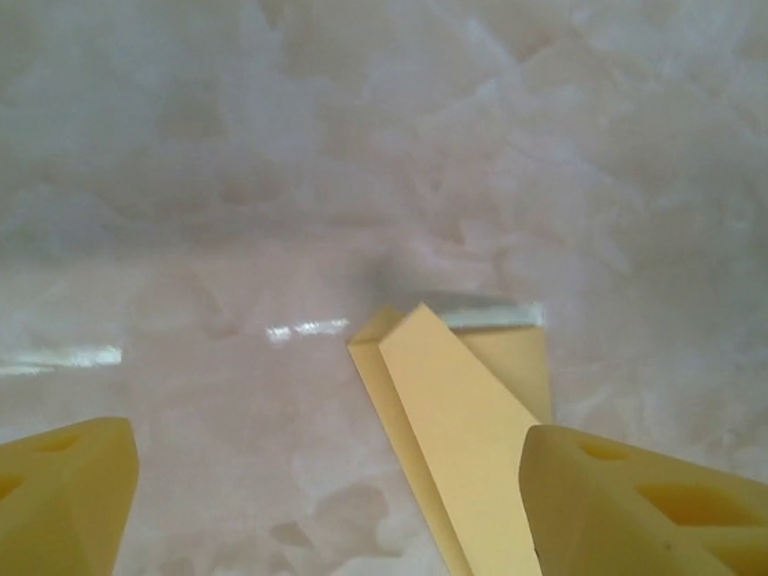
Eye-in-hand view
Q: is the yellow paper located at (470,428) on the gripper's right side
A. No
B. Yes
A: B.
Q: Compute the depth of the yellow paper located at (470,428) in camera coordinates.
A. 31.9 cm
B. 15.8 cm
C. 22.5 cm
A: B.
